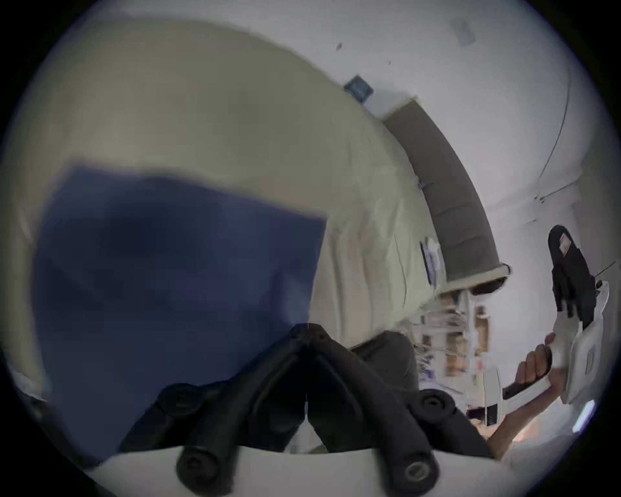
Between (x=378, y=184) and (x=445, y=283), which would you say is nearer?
(x=378, y=184)

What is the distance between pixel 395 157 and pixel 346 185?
0.56 m

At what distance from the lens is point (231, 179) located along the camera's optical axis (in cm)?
15.9

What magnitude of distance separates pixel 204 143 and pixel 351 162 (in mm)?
295

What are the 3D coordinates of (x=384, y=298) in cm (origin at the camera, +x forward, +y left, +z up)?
(31.6, -13.7, -9.2)

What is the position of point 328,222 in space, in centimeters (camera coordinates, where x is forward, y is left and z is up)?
(25.0, -2.5, 3.8)

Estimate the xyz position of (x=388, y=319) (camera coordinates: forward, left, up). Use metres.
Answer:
(0.315, -0.148, -0.133)

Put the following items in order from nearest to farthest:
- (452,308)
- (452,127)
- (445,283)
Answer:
(445,283), (452,127), (452,308)

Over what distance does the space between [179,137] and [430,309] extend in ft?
7.77

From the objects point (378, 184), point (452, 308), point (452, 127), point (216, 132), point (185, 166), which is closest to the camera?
point (185, 166)

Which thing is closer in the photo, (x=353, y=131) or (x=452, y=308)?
(x=353, y=131)

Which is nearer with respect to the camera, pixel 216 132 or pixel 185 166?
pixel 185 166

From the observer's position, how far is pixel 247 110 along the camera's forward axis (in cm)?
20.0

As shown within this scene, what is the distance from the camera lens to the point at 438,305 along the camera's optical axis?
1.71m

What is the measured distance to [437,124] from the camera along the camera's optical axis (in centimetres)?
106.4

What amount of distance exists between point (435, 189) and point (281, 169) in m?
0.87

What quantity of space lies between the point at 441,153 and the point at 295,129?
35.40 inches

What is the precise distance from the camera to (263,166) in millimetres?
192

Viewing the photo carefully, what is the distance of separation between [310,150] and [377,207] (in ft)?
0.64

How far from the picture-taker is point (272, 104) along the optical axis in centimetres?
24.0

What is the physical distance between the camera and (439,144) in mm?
722

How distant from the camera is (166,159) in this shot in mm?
115

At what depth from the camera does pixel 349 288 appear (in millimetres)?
254
